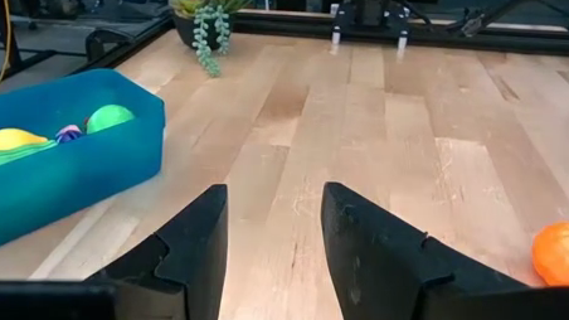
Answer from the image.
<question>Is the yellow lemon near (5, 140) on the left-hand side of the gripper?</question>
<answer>yes</answer>
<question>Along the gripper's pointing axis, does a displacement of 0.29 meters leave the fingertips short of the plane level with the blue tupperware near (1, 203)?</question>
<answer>no</answer>
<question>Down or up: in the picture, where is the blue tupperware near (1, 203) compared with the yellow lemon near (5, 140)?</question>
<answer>down</answer>
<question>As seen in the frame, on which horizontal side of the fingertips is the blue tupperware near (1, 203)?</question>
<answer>left</answer>
